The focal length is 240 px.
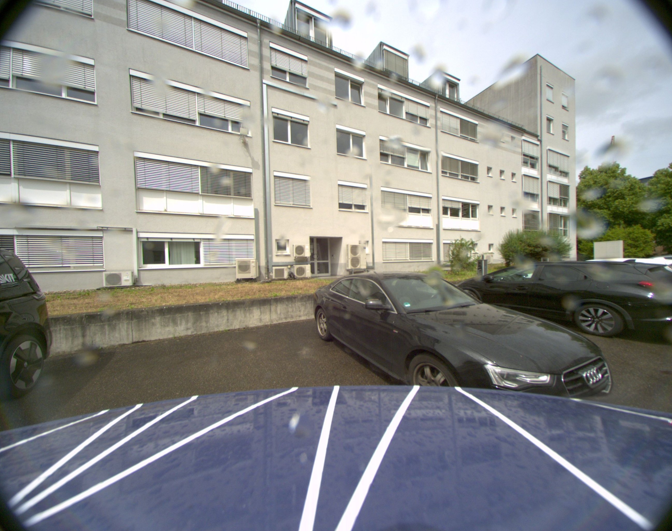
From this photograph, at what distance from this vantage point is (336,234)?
1270cm

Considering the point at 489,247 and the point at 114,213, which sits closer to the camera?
the point at 114,213

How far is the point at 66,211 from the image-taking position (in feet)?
26.9

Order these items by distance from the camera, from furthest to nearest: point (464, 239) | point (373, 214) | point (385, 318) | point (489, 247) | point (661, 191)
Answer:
point (661, 191) > point (489, 247) > point (464, 239) > point (373, 214) > point (385, 318)

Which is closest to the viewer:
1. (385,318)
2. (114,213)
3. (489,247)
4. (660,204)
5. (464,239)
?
(385,318)

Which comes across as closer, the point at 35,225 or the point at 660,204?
the point at 35,225

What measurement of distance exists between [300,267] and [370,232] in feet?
15.3

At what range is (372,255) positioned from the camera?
13672 millimetres

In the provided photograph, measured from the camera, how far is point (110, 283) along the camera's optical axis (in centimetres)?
841

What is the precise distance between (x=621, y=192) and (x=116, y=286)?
46.5 meters

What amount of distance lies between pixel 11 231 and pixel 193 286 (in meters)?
5.31

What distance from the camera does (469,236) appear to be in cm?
1747

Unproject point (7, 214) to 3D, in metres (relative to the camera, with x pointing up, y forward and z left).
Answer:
(1.61, 7.60, 10.44)

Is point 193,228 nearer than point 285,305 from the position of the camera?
No

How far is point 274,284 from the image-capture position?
10.4 metres

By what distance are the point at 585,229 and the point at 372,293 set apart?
134 ft

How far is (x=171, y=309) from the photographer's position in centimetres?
543

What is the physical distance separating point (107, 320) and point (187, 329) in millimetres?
1398

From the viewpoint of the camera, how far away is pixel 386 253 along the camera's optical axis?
14249 mm

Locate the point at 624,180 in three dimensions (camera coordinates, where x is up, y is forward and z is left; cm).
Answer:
(1061, 2943, -3609)

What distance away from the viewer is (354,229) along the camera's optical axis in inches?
513

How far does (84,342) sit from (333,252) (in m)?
10.8

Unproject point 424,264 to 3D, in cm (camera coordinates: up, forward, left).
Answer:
(7, 1550, -584)
